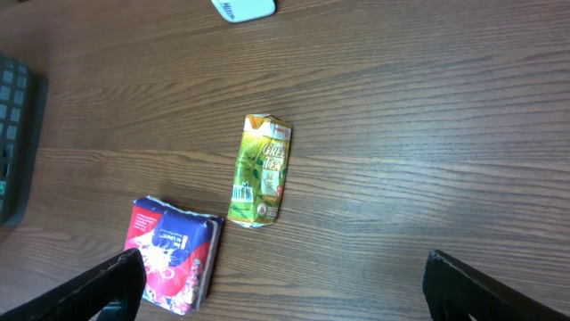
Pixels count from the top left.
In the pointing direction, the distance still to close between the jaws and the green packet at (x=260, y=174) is 24 cm.
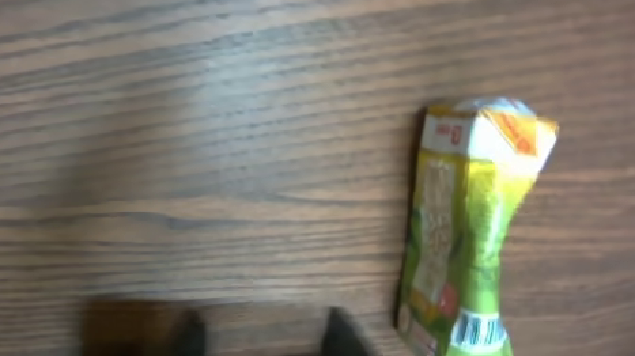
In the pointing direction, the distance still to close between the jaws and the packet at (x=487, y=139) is 10 cm.
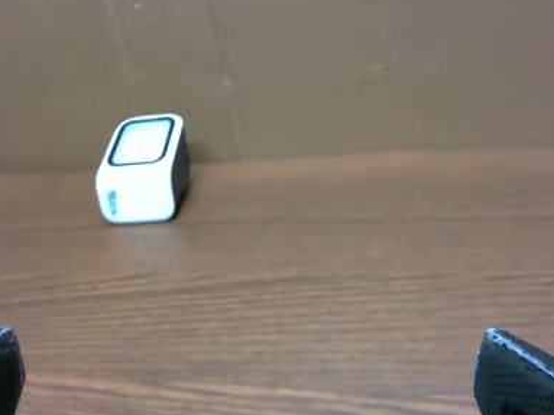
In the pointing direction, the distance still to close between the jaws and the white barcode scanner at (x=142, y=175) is 40 cm.
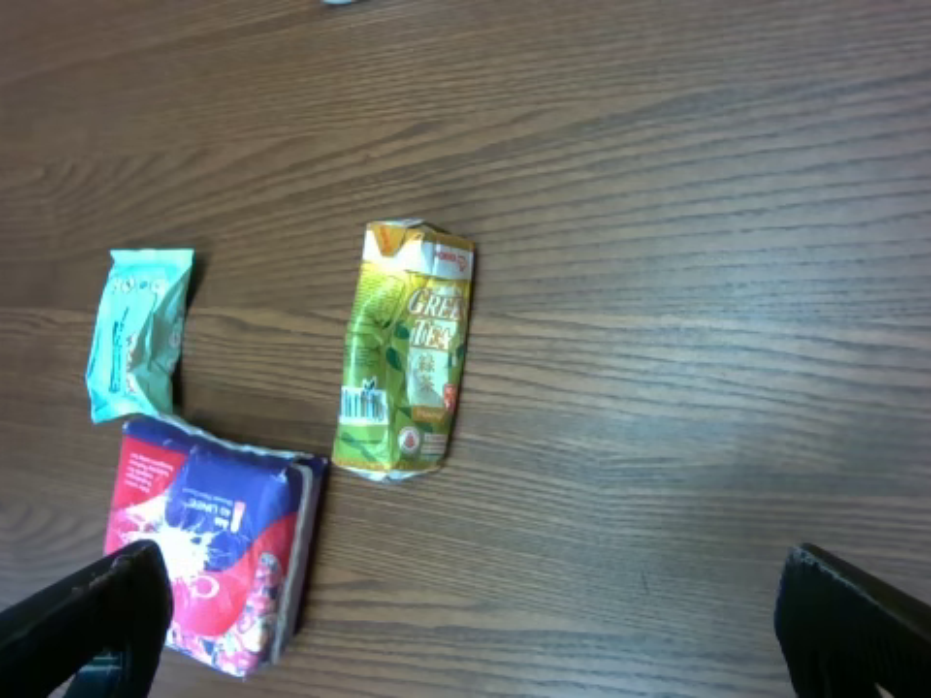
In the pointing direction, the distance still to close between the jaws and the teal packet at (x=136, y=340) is 32 cm.
